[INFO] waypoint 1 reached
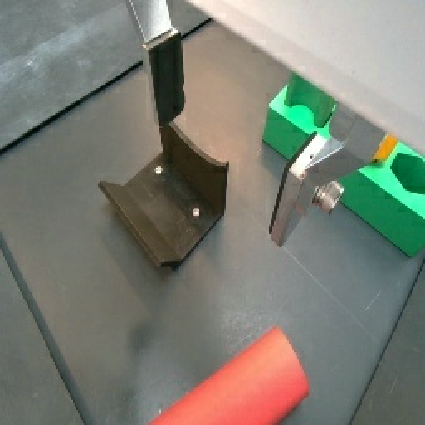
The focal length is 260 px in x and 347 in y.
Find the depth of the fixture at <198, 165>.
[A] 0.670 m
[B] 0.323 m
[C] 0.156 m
[B]
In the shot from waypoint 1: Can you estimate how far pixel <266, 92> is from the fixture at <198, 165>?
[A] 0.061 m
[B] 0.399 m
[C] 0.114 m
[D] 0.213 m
[D]
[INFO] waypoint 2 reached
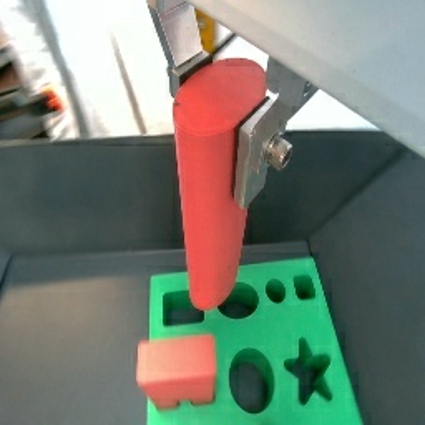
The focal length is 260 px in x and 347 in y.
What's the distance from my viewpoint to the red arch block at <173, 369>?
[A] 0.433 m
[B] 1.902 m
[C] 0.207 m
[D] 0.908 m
[C]
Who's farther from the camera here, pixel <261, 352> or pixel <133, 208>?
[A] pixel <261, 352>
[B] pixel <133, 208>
[B]
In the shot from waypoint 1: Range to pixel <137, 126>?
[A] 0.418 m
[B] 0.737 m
[A]
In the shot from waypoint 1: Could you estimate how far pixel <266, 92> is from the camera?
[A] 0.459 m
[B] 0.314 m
[A]
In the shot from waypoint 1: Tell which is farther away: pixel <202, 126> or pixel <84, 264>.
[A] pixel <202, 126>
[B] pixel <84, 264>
[A]
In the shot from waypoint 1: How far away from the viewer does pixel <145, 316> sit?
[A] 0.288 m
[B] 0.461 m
[A]
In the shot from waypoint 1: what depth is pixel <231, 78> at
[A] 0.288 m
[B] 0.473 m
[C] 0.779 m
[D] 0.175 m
[B]
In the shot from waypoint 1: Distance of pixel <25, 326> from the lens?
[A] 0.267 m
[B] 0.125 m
[A]
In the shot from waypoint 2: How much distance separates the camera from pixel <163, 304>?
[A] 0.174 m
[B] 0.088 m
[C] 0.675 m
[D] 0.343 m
[D]
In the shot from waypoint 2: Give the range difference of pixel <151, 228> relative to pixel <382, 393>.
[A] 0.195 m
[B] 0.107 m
[B]
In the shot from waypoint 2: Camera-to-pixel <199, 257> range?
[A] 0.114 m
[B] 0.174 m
[B]
